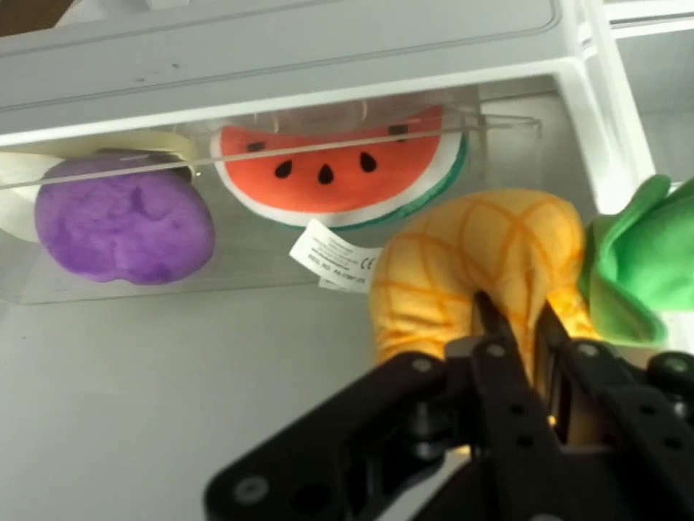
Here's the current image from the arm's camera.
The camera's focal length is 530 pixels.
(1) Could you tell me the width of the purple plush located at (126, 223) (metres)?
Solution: 0.053 metres.
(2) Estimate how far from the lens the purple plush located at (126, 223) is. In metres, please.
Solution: 0.260 metres.
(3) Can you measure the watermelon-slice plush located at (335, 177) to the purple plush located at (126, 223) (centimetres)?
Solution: 10.5 centimetres.
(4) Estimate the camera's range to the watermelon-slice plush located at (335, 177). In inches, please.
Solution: 10.7 inches.
